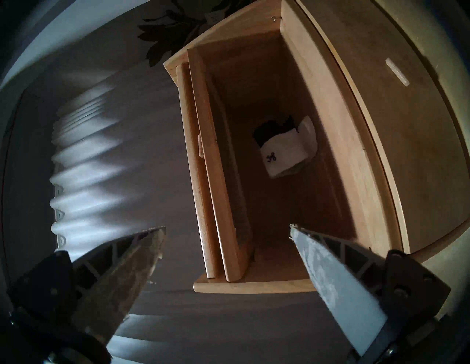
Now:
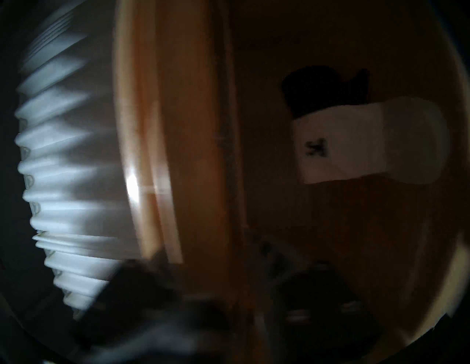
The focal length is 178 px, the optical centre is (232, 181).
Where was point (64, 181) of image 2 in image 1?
[96, 241]
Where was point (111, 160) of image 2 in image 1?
[142, 219]
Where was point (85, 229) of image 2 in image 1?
hidden
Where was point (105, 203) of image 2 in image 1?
hidden
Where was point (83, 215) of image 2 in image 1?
hidden
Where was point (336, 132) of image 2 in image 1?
[277, 146]
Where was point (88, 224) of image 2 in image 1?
hidden
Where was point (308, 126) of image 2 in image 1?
[266, 148]
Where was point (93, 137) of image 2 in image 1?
[126, 201]
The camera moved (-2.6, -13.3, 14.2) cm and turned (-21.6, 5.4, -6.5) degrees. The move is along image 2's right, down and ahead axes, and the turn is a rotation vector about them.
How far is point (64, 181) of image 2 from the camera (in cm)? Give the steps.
In image 1: (96, 241)
Lens distortion: too large to triangulate
Depth by eye ~ 103.6 cm
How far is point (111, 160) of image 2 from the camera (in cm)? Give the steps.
In image 1: (142, 219)
Lens distortion: too large to triangulate
Depth by eye ~ 98.8 cm
